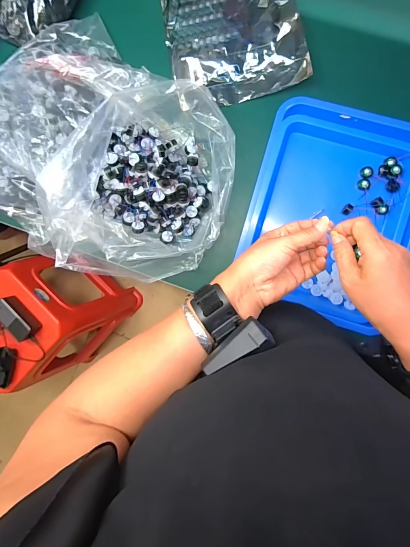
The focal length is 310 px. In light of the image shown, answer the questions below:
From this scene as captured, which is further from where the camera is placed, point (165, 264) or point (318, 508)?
point (165, 264)

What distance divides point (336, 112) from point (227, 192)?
0.818 feet

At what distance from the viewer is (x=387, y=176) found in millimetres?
521

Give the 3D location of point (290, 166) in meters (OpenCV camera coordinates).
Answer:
(0.166, -0.210, 0.558)

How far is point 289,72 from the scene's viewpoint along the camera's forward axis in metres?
0.522

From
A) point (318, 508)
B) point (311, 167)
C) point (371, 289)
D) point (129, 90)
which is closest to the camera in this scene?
point (318, 508)

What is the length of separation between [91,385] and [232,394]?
0.461 ft

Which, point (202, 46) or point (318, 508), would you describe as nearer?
point (318, 508)

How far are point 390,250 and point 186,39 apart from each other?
549mm

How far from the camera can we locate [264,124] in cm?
57.6

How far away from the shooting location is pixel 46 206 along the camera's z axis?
46.8cm

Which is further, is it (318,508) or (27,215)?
(27,215)

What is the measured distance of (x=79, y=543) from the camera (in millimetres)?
187

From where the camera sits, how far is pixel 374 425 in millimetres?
224

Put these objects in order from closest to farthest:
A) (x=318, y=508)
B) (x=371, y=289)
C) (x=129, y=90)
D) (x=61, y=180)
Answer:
(x=318, y=508) < (x=371, y=289) < (x=61, y=180) < (x=129, y=90)

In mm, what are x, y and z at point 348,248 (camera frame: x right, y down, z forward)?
(159, -31, 329)

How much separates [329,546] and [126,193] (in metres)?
0.499

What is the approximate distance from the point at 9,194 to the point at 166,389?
0.504m

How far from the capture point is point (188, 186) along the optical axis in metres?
0.542

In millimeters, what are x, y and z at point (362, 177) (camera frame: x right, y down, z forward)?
(296, -184, 537)

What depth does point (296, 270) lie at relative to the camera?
0.371m

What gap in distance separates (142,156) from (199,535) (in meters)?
0.490

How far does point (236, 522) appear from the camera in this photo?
167 millimetres
